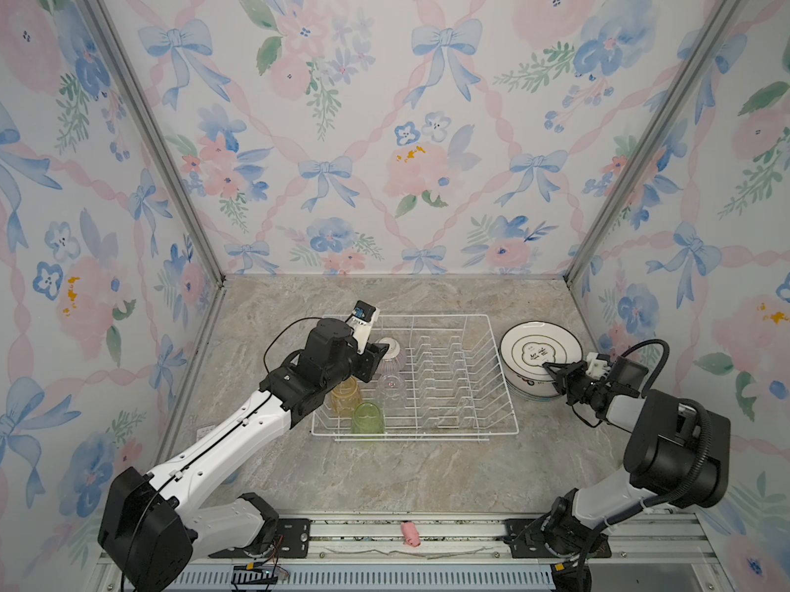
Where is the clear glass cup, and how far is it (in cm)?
(391, 388), 85.4 cm
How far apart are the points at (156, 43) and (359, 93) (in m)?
0.429
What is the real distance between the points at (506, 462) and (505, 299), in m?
0.518
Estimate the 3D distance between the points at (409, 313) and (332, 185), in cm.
43.5
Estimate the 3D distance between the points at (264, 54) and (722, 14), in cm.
89.5
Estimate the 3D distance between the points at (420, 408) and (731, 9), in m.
1.002
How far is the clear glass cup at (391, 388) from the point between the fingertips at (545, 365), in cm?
41.4
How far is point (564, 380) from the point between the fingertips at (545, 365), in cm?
10.3
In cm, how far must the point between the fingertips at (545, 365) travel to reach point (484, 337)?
16.7
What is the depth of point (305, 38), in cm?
76.4
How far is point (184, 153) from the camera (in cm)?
93.5
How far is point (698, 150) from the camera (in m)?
0.789
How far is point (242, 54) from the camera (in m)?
0.777
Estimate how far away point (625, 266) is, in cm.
102.0
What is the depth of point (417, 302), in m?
1.166
